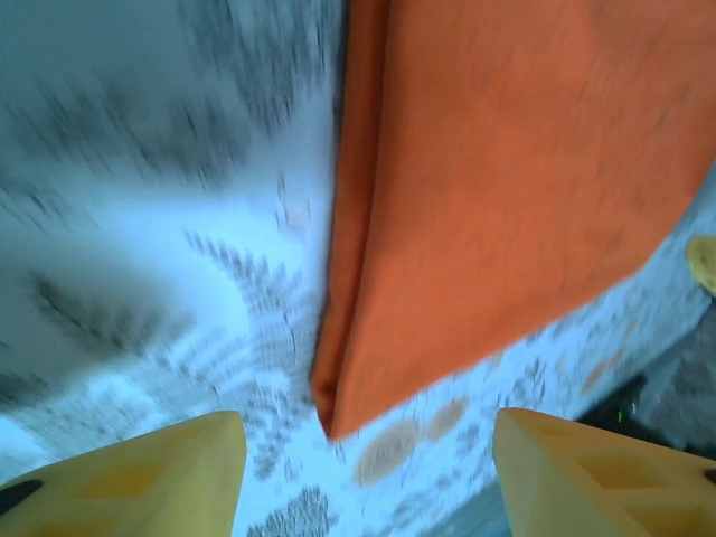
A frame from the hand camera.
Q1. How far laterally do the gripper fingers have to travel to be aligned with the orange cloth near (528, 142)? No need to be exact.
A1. Probably 0.05 m to the right.

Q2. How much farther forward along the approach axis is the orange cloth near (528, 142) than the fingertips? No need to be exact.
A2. 0.08 m along the approach axis.

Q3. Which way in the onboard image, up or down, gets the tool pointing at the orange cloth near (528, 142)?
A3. Shift up, then it points at the orange cloth near (528, 142).

